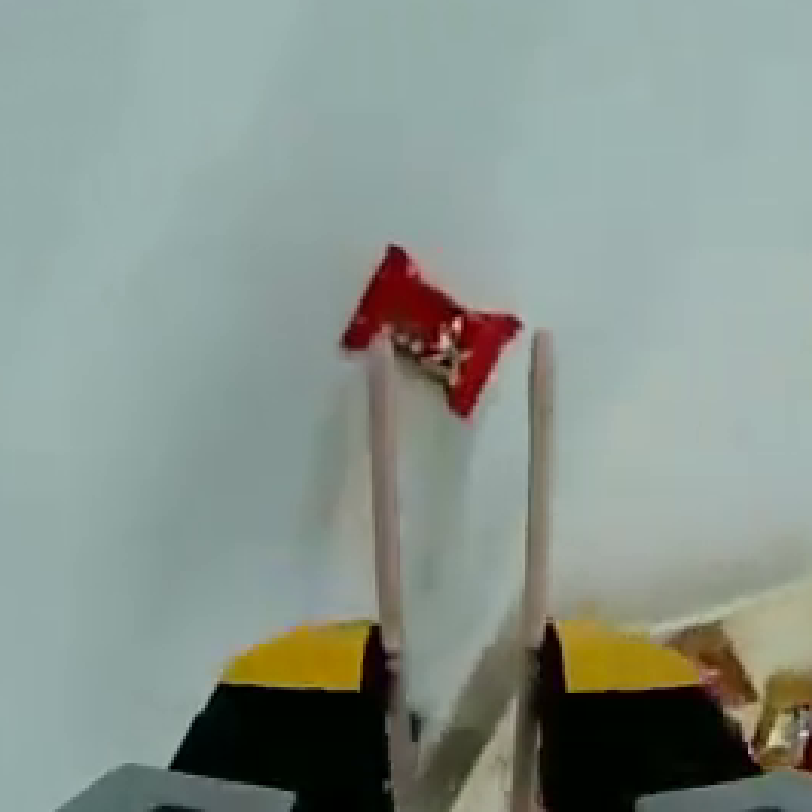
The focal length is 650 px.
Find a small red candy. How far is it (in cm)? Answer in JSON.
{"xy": [450, 340], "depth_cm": 17.3}
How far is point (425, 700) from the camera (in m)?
0.178
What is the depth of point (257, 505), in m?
0.176
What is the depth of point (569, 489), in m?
0.187
